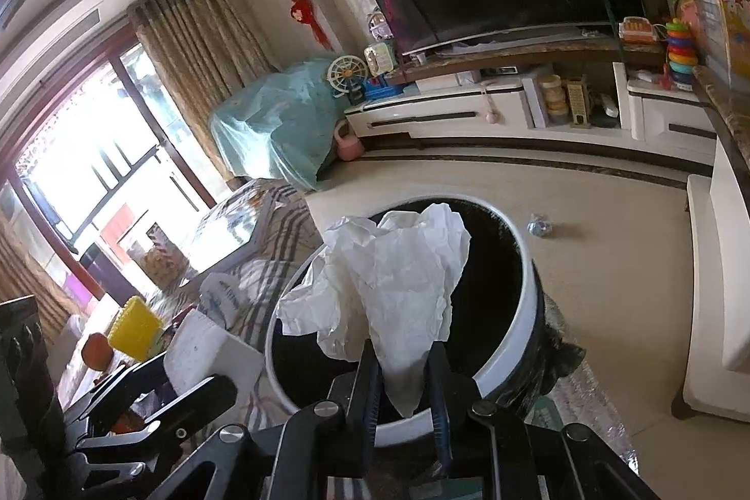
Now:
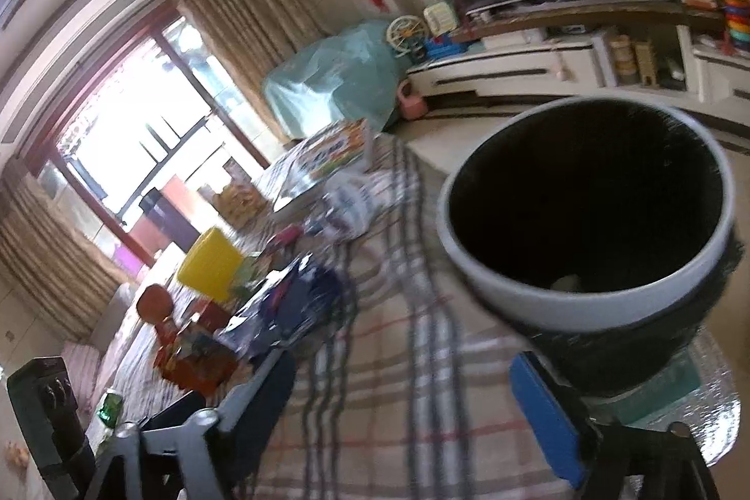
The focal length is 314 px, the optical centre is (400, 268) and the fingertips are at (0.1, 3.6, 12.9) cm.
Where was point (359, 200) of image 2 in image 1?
[226, 300]
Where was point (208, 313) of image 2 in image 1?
[127, 378]
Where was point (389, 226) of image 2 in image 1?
[243, 327]
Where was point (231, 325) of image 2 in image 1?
[140, 397]
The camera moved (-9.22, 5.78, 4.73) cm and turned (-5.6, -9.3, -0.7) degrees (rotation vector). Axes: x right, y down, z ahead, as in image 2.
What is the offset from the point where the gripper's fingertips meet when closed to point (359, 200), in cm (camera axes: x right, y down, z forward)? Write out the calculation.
Match in image 1: (226, 300)
Lens distortion: too large to triangulate
Estimated depth ≈ 25.3 cm
Right of the camera = (x − centre x) × depth ÷ focal length = (359 − 400) × 25.3 ÷ 314 = -3.3 cm
Down from the camera = (y − centre y) × depth ÷ focal length = (200 − 268) × 25.3 ÷ 314 = -5.5 cm
From the fingertips = (right, down, depth) − fingertips = (-3.3, -5.5, 25.3) − (0.1, 3.6, 12.9) = (-3.4, -9.1, 12.4) cm
Between the fingers? no
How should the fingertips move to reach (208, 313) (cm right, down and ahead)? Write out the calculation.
Match in image 1: (127, 378)
Lens distortion: too large to triangulate
Estimated depth ≈ 26.6 cm
Right of the camera ≈ -18.9 cm
Down from the camera ≈ 4.4 cm
From the fingertips = (right, down, depth) − fingertips = (-18.9, 4.4, 26.6) − (0.1, 3.6, 12.9) = (-19.0, 0.8, 13.7) cm
Between the fingers? no
